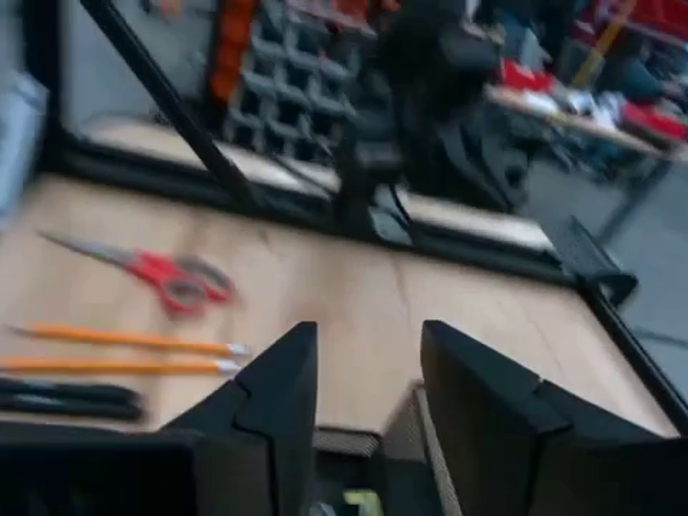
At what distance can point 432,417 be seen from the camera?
96 mm

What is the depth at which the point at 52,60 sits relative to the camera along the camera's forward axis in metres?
0.435

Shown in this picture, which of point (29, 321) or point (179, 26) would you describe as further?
point (179, 26)

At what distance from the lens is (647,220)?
12.265 ft

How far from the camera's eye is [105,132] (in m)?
0.577

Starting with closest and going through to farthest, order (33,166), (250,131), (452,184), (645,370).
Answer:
(452,184) → (33,166) → (645,370) → (250,131)

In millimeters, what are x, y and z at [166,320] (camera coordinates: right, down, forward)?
(-156, 55, 401)

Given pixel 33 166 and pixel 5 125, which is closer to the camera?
pixel 5 125

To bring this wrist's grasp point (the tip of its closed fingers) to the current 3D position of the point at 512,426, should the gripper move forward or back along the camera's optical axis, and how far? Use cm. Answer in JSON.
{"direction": "back", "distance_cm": 4.6}

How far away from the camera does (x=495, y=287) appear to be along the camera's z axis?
624mm

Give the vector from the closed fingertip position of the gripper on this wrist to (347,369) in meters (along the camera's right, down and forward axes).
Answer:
(-0.003, 0.083, 0.318)

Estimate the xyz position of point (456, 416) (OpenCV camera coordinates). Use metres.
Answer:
(0.020, 0.028, 0.083)

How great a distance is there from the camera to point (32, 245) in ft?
1.358

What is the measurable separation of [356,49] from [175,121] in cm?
162.4

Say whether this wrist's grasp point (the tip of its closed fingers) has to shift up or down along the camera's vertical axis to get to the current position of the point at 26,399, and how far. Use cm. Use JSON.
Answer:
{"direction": "down", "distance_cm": 7.6}

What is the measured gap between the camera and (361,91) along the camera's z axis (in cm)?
43.1

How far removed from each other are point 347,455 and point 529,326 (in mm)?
328

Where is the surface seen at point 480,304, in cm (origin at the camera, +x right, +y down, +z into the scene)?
(16.8, 5.8, 58.0)

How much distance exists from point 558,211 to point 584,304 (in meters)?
2.732

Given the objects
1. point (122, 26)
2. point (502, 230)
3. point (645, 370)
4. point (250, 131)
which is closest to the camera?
point (122, 26)

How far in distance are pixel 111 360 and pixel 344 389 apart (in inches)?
7.63

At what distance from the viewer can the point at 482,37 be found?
1.188ft

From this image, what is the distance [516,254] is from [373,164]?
1.325 ft

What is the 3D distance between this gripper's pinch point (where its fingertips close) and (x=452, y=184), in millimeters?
255

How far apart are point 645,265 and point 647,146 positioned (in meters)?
1.076

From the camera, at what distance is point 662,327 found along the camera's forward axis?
8.163ft
